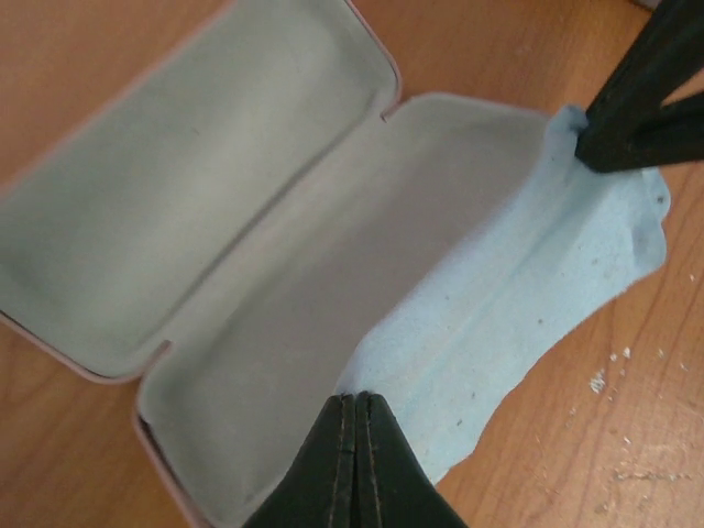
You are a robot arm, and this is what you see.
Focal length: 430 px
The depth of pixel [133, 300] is 6.4 in.
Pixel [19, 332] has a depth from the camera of 6.3 in.
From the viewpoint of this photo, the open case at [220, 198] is 7.0 in away.
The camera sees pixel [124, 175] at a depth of 7.1 in.
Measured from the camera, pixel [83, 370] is 6.1 in away.
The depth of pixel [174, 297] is 6.4 in.
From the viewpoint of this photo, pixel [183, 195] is 7.0 in away.
